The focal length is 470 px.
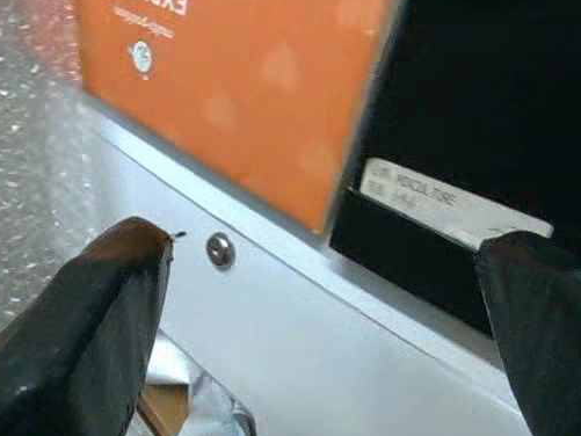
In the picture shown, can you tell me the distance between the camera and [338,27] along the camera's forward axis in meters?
0.168

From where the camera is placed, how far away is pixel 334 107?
178mm

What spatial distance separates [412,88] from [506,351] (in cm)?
9.4

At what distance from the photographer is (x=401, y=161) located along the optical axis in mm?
165

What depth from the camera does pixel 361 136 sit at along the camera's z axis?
17.4cm

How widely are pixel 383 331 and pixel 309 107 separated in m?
0.097

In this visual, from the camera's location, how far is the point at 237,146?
21.8 cm

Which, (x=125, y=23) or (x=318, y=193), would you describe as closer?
(x=318, y=193)

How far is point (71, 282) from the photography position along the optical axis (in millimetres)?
67

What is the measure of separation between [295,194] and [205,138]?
57mm

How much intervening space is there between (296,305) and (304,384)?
0.046 meters

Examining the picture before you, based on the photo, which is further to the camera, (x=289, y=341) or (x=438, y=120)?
(x=289, y=341)

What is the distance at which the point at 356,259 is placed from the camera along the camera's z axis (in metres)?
0.189

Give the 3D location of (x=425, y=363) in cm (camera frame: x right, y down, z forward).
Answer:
(5.3, 5.8, 18.7)

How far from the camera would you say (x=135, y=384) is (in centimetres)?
7.6

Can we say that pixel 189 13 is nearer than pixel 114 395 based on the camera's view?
No

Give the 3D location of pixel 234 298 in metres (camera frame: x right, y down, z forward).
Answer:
(-0.030, 0.044, 0.255)
